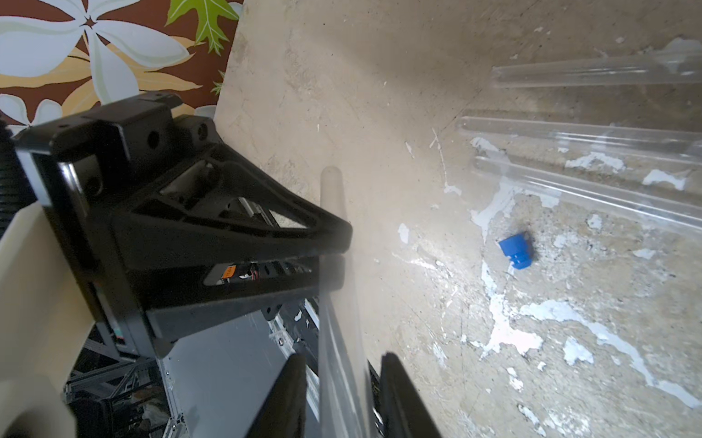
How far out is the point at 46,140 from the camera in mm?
91

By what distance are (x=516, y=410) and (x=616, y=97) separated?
20.4cm

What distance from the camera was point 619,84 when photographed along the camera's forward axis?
0.183m

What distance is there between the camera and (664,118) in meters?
0.171

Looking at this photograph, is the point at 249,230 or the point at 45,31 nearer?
the point at 249,230

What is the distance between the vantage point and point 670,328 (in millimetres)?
177

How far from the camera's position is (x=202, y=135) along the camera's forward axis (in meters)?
0.142

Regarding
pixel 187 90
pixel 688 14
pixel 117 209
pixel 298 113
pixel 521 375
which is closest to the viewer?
pixel 117 209

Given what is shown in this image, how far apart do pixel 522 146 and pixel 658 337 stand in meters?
0.125

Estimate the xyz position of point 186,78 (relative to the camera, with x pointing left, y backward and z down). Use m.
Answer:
(0.312, -0.555, -0.249)

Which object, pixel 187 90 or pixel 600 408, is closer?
pixel 600 408

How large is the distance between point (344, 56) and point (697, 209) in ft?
0.981

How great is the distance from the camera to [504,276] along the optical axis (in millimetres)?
233

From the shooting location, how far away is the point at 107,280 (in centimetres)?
11.4

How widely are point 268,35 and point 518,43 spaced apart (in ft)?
1.156

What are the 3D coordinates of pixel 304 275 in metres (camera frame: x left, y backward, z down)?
(0.020, -0.130, 0.022)

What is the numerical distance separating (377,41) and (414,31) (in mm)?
42

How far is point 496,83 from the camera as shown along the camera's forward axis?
0.227 meters

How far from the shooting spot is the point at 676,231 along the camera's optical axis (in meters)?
0.172

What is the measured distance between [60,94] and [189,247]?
1.854ft

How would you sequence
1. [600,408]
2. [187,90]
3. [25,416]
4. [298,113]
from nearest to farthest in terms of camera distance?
[25,416], [600,408], [298,113], [187,90]

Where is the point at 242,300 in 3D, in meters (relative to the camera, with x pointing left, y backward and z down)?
(0.044, -0.125, 0.030)
